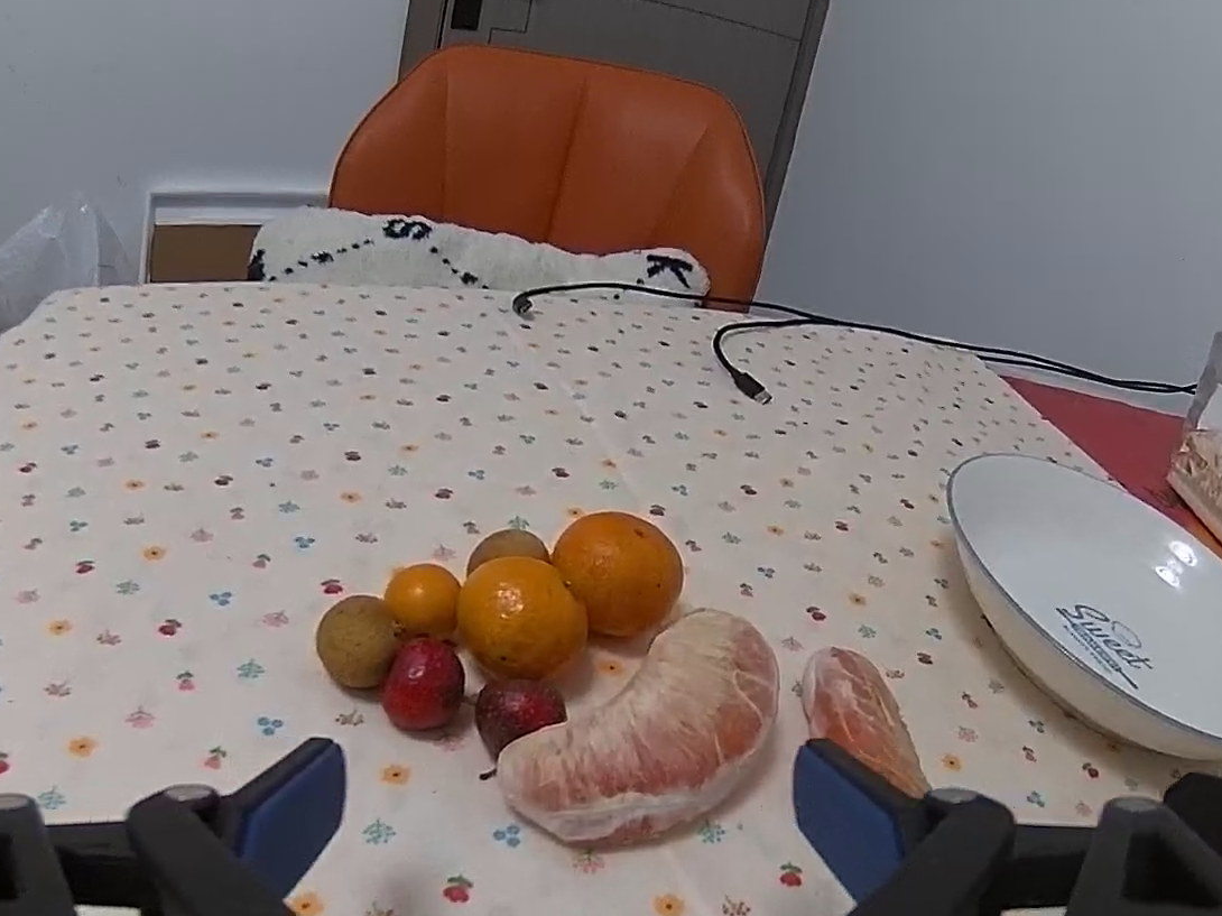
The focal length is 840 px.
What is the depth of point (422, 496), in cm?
32.2
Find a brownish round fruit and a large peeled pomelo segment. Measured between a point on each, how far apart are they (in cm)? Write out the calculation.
Brownish round fruit: pixel (511, 539), depth ≈ 26.8 cm
Large peeled pomelo segment: pixel (654, 757), depth ≈ 20.6 cm
Difference across the image ≈ 6.9 cm
Depth difference = 26.8 - 20.6 = 6.2 cm
Total distance = sqrt(difference across the image^2 + depth difference^2) = sqrt(6.9^2 + 6.2^2) = 9.3 cm
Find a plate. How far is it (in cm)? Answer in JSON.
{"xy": [1109, 605], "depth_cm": 34.4}
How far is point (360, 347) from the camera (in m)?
0.43
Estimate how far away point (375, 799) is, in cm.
20.5
